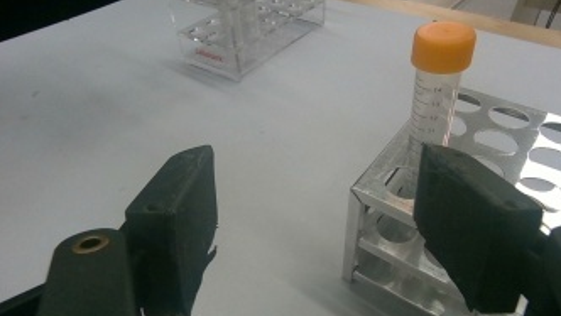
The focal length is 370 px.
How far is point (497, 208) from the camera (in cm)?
7.2
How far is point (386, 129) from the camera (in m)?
0.29
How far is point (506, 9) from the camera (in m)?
2.16
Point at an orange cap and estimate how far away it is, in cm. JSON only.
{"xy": [443, 44], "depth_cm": 12.5}
